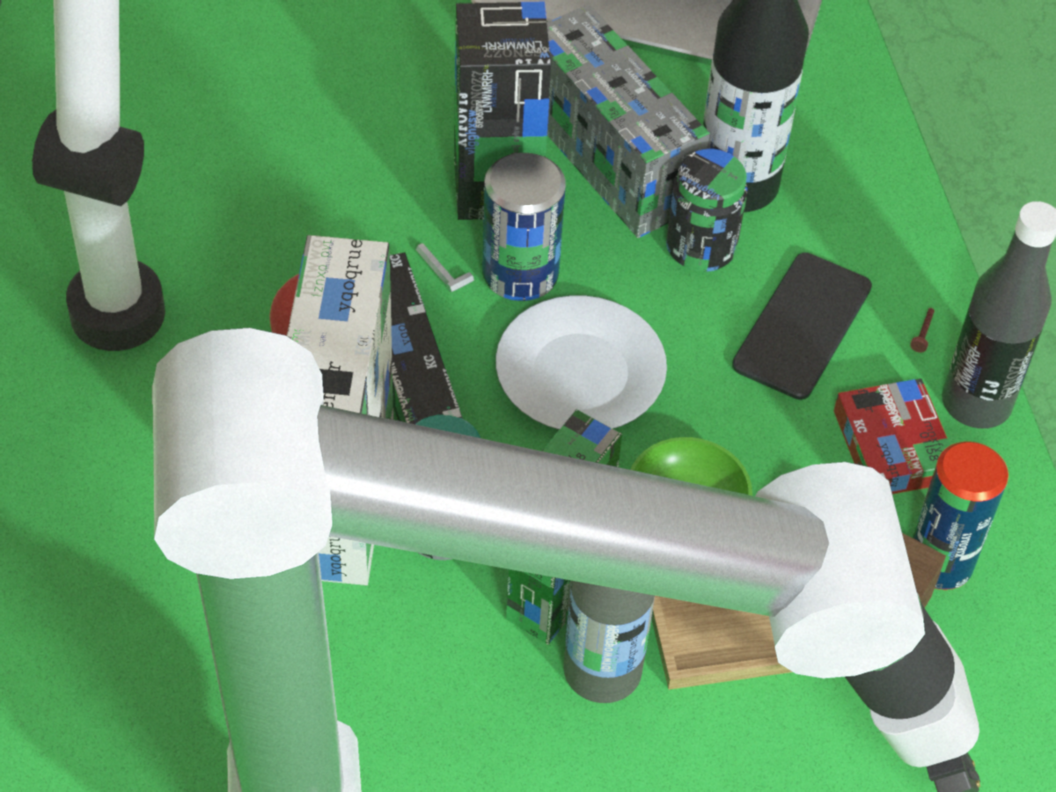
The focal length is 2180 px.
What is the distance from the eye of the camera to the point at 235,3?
81.03 inches

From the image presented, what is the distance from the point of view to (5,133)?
1.950 m

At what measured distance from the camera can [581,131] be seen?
1.907m

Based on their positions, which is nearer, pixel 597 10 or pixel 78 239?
pixel 78 239

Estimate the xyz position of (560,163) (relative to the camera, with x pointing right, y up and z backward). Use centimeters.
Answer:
(2.9, 20.9, -195.3)

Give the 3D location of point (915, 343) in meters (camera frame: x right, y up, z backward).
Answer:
(0.326, 0.044, -1.832)

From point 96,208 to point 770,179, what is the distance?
58.9 cm

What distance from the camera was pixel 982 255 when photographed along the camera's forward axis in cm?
301.0

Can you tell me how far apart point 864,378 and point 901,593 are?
1.959 feet

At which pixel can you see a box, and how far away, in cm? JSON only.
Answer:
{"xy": [497, 91], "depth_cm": 178.2}

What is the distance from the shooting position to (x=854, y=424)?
69.27 inches

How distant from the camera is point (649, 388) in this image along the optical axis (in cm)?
179.0

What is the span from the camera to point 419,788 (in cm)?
158.5

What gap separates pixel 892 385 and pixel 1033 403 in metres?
1.138

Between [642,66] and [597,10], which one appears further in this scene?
[597,10]

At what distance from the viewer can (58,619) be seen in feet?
5.437

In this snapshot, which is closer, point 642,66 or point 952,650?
point 952,650

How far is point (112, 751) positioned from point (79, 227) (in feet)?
1.352
